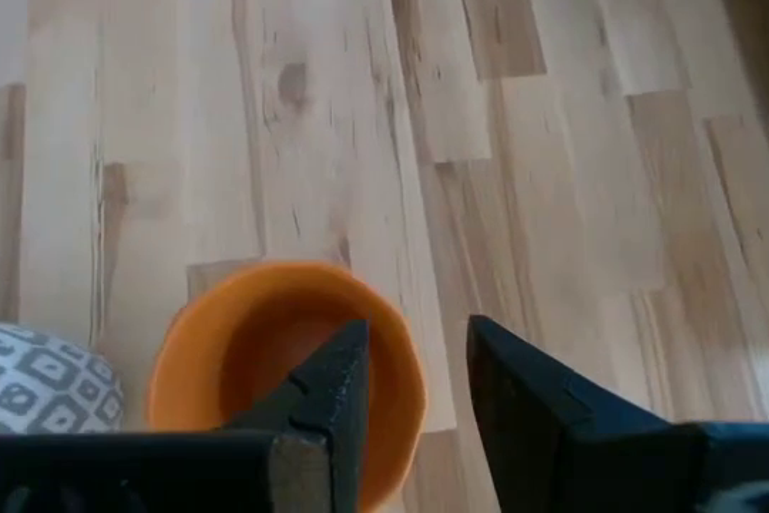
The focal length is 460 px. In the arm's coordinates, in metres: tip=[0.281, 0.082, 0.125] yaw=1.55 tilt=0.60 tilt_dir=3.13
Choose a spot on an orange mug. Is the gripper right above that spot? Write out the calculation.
Orange mug: at (249, 329)
Where the gripper would land: (411, 344)
Offset right in the image ≈ -0.068 m
Offset up in the image ≈ 0.010 m
Image right, in the arm's axes = (cos(yaw), sin(yaw)) = (cos(1.55), sin(1.55)) = (0.021, 1.000)
Image up, in the arm's axes = (-sin(yaw), cos(yaw)) = (-1.000, 0.021)
Move = offset right · image right + offset up · image up = -0.068 · (0.021, 1.000) + 0.010 · (-1.000, 0.021) = (-0.011, -0.068) m
New position = tip + move = (0.281, 0.082) + (-0.011, -0.068) = (0.270, 0.014) m
Length of the move = √((-0.011)² + (-0.068)²) = 0.069 m
Lined up (within 0.02 m)? 0.069 ≥ 0.02, so no
